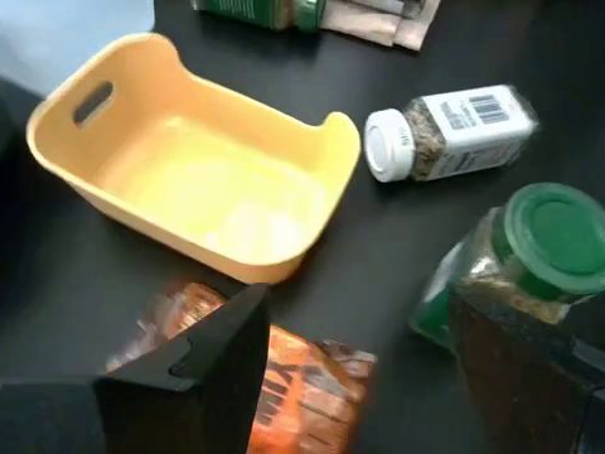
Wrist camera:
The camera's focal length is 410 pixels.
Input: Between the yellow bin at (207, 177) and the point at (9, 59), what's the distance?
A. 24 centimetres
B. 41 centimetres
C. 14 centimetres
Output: C.
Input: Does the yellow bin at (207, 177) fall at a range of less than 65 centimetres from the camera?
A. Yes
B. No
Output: A.
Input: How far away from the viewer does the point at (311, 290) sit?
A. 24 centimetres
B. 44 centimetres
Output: A.
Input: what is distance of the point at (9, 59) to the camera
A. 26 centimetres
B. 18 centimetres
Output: A.
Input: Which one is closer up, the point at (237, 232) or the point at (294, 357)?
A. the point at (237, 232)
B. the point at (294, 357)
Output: B.
